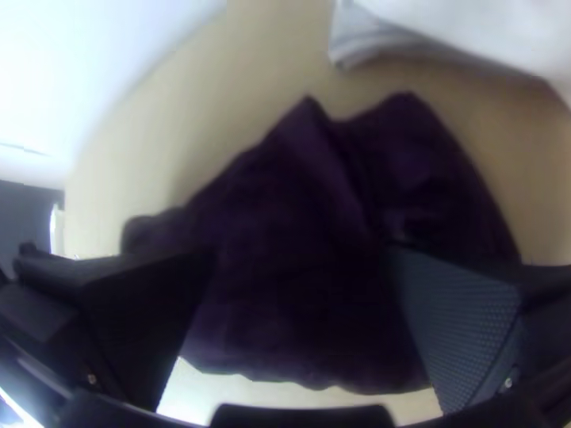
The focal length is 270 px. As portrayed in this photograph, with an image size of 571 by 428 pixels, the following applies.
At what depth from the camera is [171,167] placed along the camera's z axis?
0.287m

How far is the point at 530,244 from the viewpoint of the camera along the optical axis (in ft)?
0.359

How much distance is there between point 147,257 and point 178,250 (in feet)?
0.043

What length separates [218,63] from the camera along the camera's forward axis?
0.260 metres

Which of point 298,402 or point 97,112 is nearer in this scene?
point 298,402

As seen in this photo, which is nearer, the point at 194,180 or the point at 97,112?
the point at 194,180

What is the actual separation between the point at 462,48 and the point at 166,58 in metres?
0.387

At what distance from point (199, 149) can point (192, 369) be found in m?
0.244

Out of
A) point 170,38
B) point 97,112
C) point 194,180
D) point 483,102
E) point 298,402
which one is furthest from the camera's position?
point 97,112

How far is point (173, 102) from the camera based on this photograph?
302 mm

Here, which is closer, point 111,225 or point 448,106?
point 448,106

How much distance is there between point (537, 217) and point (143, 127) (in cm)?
44.0

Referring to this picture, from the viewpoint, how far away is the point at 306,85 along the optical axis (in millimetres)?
198

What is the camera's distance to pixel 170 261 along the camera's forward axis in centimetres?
7.7

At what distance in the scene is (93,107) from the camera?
2.136 feet

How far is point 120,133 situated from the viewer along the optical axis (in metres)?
0.391

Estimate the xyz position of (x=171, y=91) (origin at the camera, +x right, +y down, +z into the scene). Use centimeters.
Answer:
(-15.2, -15.5, 30.8)

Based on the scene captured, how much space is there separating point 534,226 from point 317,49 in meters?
0.207

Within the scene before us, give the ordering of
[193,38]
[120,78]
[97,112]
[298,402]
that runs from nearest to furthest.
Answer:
[298,402] → [193,38] → [120,78] → [97,112]

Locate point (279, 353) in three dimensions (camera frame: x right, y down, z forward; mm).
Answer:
(-4, 76, 134)

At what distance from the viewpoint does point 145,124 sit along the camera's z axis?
13.32 inches

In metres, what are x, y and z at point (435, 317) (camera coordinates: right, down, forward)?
(0.044, 0.032, 0.068)

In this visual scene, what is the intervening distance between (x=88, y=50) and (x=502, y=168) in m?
0.768
